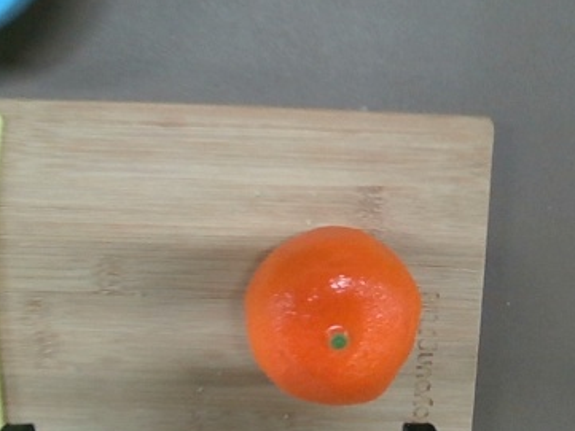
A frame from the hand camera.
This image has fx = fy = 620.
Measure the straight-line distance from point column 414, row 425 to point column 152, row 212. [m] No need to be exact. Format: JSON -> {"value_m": 0.17}
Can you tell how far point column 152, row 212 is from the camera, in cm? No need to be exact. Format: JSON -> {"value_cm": 29}
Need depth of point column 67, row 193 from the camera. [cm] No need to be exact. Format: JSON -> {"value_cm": 28}
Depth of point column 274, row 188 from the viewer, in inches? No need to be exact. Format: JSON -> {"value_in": 11}
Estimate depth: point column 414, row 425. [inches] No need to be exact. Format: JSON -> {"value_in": 6}
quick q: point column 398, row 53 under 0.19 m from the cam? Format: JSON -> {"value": false}
